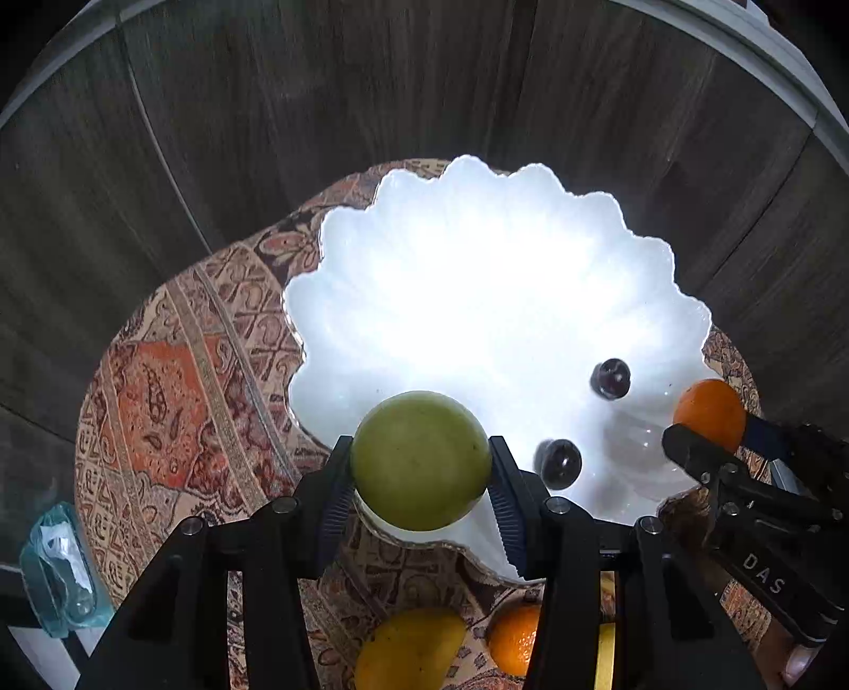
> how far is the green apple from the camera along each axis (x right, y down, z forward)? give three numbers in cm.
[0.0, 2.5, 8.8]
